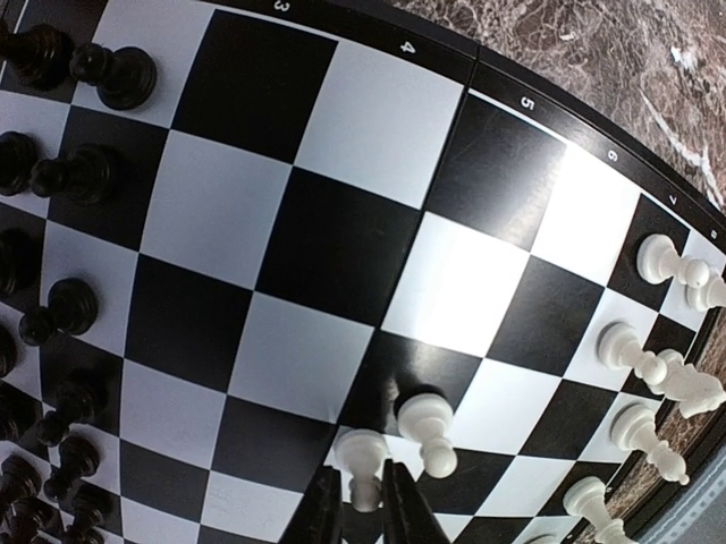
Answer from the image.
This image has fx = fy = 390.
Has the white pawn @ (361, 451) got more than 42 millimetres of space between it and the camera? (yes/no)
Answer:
yes
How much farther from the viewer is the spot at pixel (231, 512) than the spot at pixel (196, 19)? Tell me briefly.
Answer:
Around 39 millimetres deeper.
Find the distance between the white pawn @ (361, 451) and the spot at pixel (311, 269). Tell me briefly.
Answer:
Somewhere around 51 millimetres.
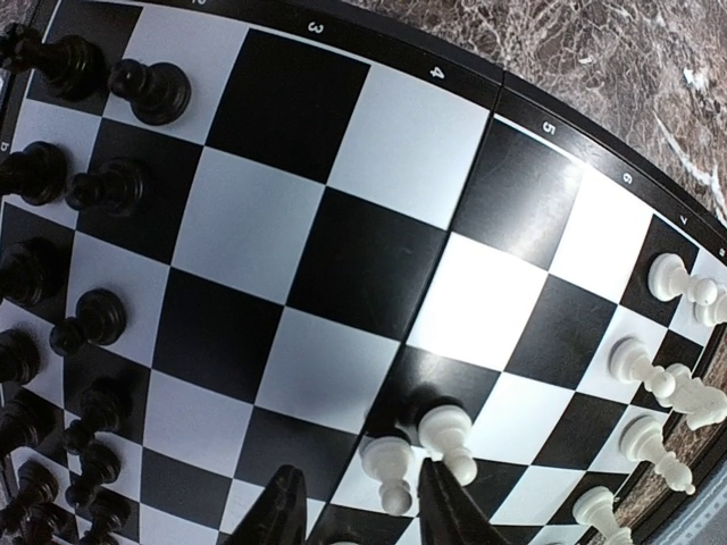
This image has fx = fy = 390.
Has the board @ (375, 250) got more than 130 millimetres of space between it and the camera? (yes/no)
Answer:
no
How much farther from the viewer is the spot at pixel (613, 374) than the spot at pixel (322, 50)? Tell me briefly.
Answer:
Around 25 millimetres deeper.
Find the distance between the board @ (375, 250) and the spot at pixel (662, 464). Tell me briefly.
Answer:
Somewhere around 131 millimetres.
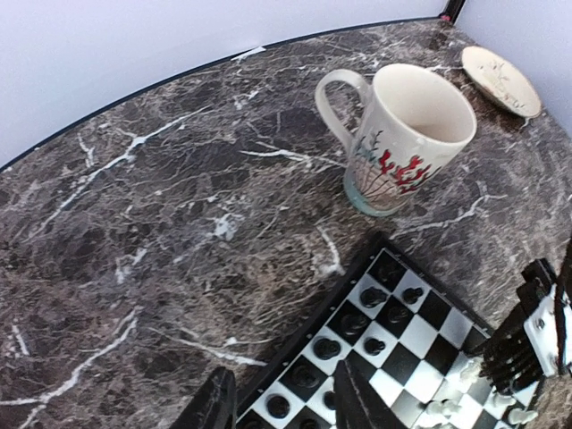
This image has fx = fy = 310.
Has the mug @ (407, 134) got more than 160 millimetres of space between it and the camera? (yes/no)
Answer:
yes
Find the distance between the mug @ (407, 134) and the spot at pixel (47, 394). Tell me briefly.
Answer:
Somewhere around 403 millimetres.
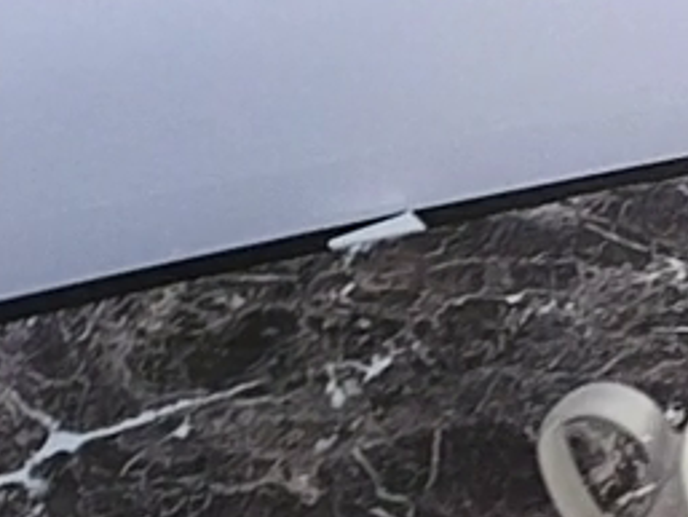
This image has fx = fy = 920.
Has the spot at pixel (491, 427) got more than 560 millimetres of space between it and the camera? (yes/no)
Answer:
no
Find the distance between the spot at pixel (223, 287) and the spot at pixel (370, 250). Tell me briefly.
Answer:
Somewhere around 89 millimetres.
